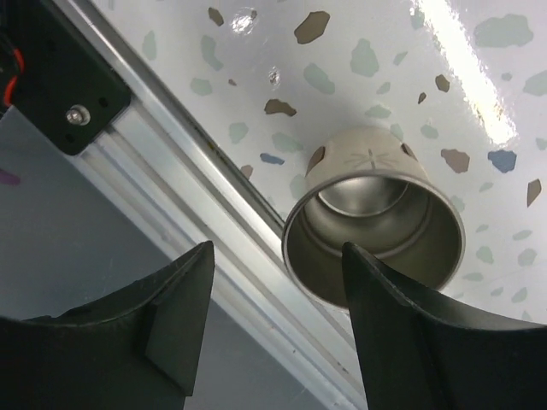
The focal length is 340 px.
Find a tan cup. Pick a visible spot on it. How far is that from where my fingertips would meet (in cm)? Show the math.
Where the fingertips would meet: pixel (277, 250), depth ≈ 14.9 cm
Tan cup: pixel (371, 198), depth ≈ 22.4 cm
Forward = object depth - fingertip depth = 22.4 - 14.9 = 7.5 cm
Right of the fingertips ≈ 6.2 cm
Down from the fingertips ≈ -2.6 cm
Straight-line distance = √(forward² + right² + down²) = √(7.5² + 6.2² + (-2.6)²) = 10.1 cm
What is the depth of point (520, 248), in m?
0.227
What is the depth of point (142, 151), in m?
0.230
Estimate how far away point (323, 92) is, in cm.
19.6
